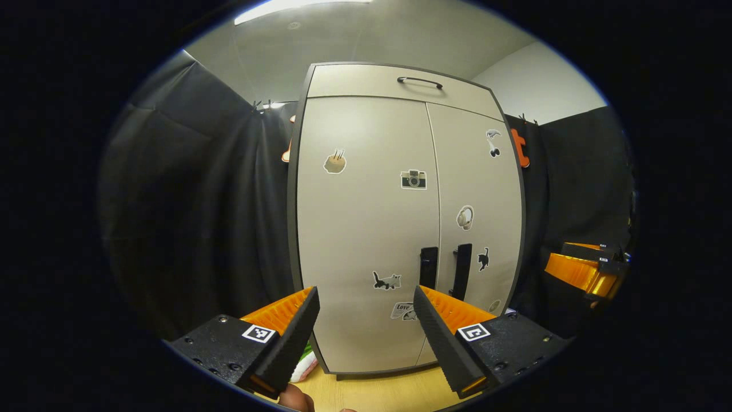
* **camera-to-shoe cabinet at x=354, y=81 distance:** 12.7 inches
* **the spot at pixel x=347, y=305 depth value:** 11.6 inches
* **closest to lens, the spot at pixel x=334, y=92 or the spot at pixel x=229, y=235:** the spot at pixel x=334, y=92
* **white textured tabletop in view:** false
